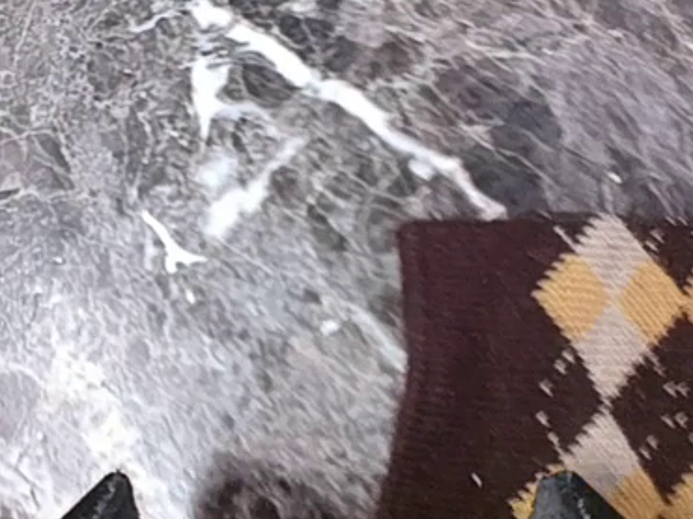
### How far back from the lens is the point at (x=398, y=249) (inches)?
about 4.8in

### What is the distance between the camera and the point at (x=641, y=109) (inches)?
about 4.9in

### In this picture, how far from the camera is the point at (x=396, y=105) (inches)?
about 5.1in

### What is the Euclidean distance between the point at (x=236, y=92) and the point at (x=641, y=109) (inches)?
about 3.5in

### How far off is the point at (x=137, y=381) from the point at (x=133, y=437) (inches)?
about 0.4in

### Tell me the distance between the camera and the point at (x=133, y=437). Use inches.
about 4.7in

